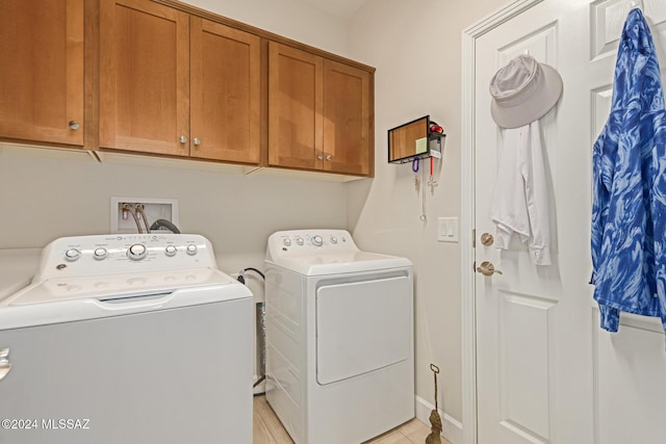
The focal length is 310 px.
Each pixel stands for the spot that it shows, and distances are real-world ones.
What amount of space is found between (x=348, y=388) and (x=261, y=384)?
84 cm

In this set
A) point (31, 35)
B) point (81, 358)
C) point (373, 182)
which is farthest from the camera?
point (373, 182)

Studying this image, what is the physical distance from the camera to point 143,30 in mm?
1467

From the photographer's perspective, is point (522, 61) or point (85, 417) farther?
point (522, 61)

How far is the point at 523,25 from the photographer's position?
134 centimetres

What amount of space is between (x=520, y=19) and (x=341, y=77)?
1.08m

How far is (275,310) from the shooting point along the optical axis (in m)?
1.85

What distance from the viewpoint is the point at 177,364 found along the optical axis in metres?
1.02

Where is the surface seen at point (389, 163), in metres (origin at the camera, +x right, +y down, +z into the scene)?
(0.38, -0.39, 2.05)

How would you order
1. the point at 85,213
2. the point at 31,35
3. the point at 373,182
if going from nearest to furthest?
the point at 31,35 < the point at 85,213 < the point at 373,182

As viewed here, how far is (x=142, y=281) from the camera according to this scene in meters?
1.19

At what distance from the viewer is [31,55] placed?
126 centimetres

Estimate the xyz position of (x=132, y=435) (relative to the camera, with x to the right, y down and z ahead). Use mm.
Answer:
(-629, 669, 960)

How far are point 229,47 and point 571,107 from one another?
1.65 metres

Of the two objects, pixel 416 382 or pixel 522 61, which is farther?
pixel 416 382

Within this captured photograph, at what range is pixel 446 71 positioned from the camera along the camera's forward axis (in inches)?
66.6

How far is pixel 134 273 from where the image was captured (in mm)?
1367

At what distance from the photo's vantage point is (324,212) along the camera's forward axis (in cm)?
244

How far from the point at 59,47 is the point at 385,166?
1775 mm

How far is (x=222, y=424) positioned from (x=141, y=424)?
0.85ft

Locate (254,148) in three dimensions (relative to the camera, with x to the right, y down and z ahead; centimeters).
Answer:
(-45, -42, 175)

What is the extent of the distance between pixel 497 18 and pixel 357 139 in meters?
1.03

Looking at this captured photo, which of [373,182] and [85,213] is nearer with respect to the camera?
[85,213]
